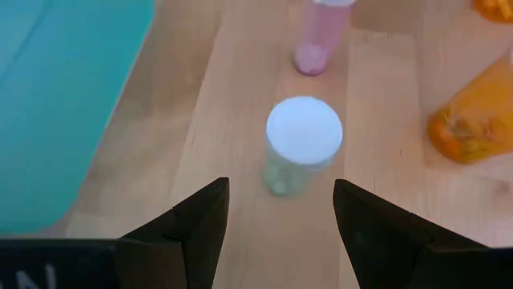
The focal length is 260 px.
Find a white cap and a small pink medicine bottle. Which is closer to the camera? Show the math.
White cap: at (303, 129), depth ≈ 9.1 cm
Small pink medicine bottle: at (326, 17), depth ≈ 12.9 cm
Depths: 9.1 < 12.9
Answer: white cap
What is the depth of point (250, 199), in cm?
14.1
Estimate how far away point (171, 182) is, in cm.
14.4
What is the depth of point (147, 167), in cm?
14.7
